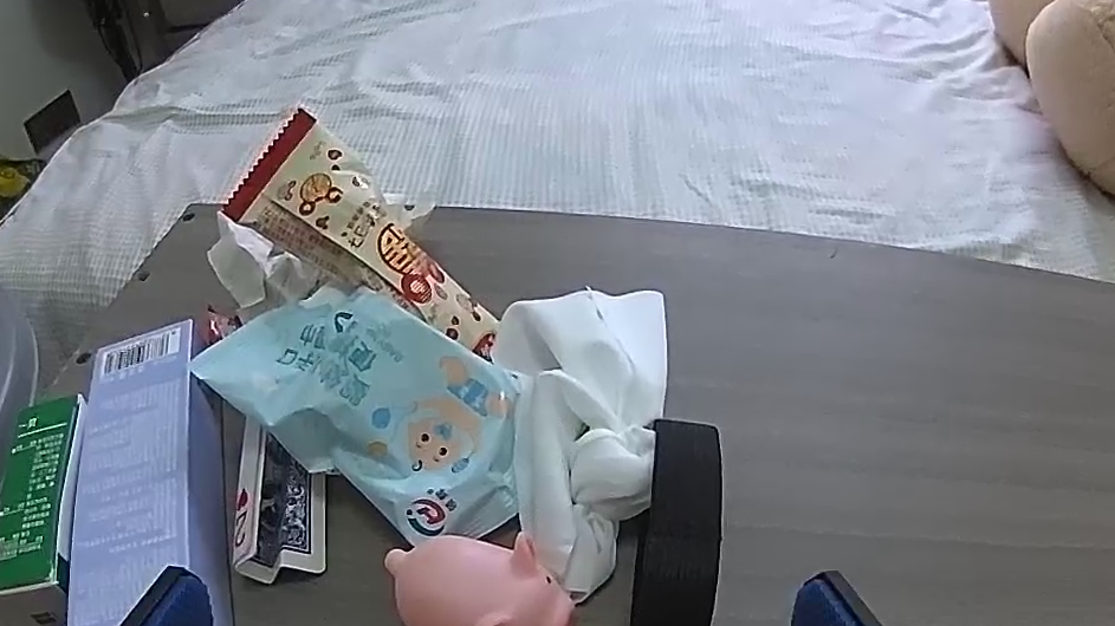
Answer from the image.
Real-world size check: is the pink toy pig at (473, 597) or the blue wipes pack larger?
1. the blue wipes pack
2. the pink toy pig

1.

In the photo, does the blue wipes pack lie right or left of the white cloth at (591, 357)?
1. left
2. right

1.

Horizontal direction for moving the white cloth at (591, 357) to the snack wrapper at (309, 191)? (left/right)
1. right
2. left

2.

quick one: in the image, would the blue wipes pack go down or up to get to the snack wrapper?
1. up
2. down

1.

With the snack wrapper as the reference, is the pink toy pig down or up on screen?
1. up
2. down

2.

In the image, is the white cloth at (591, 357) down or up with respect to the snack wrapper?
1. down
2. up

1.

